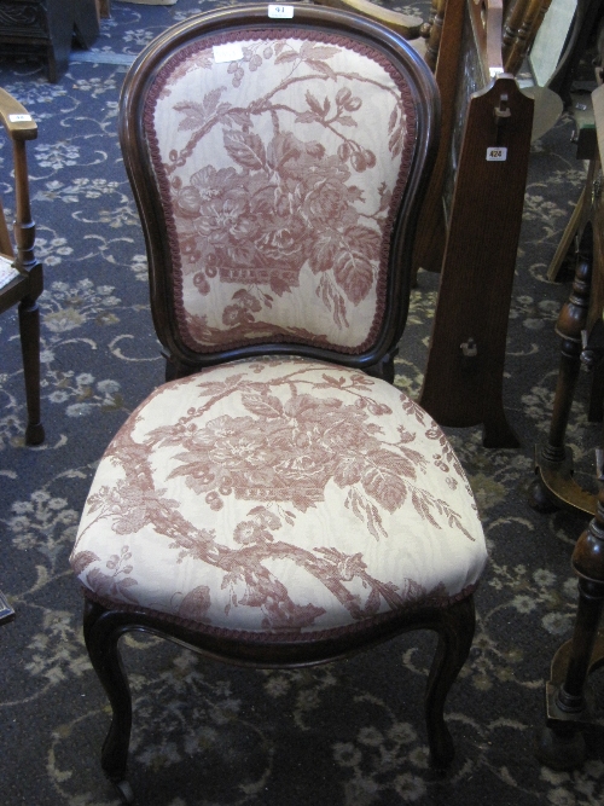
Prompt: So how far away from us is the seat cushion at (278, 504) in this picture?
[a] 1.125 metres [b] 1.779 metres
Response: b

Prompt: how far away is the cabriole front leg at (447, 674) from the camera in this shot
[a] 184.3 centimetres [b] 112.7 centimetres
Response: a

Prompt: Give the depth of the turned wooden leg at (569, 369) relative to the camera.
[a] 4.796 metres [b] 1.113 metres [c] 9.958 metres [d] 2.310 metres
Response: d

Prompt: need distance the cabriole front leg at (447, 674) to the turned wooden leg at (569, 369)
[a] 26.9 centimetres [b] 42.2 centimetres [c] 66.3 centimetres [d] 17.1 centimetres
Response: c

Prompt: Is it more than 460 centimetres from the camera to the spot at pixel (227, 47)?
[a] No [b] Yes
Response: a

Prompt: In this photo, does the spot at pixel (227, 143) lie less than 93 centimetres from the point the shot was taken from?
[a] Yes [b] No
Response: b

